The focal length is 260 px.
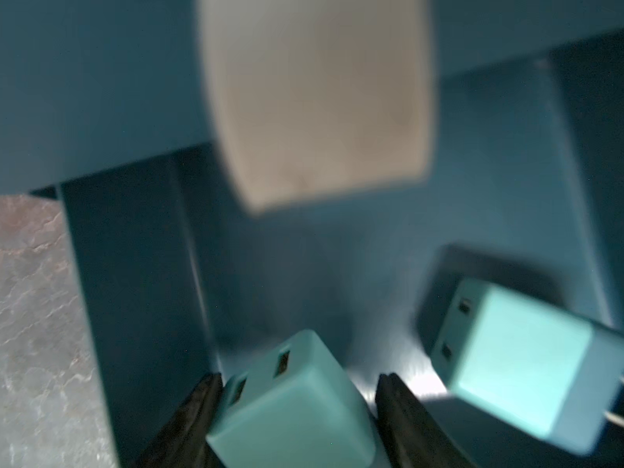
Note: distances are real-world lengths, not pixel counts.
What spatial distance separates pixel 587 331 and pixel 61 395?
265mm

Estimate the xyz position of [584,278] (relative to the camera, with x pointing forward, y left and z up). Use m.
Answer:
(0.115, -0.114, -0.017)

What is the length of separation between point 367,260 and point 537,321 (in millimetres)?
63

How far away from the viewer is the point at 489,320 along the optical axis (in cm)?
9.4

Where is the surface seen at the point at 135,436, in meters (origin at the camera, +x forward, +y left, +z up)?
(0.082, 0.058, -0.062)

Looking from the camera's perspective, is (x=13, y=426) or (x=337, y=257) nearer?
(x=337, y=257)

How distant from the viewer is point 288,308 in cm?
13.4

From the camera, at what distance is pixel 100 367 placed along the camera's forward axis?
0.076 meters

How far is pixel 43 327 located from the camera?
0.525 ft

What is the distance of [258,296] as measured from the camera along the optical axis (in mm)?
135

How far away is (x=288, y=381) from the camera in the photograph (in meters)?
0.073

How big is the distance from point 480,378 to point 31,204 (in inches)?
10.39

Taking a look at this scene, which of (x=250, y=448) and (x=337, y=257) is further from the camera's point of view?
(x=337, y=257)

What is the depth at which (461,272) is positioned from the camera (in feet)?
0.397

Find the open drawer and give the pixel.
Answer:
[130, 283]

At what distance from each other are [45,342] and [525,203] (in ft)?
0.911

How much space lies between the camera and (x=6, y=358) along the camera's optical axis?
16.4 cm
